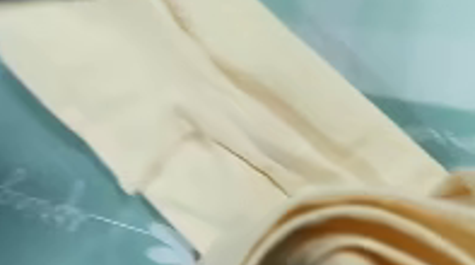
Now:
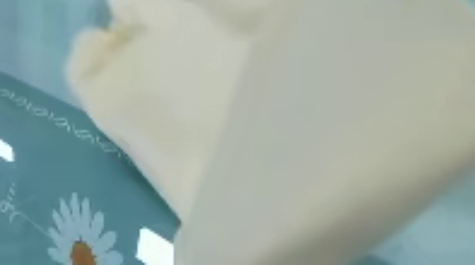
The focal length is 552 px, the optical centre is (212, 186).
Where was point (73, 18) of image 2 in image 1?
out of view
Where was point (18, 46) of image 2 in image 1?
out of view
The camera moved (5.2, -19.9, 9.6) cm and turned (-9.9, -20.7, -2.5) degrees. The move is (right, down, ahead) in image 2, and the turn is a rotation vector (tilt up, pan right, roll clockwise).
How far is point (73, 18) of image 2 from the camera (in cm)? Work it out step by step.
In image 1: out of view, so can't triangulate
Estimated depth ≈ 44.0 cm
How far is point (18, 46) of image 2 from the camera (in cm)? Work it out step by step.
In image 1: out of view, so can't triangulate
Estimated depth ≈ 51.7 cm
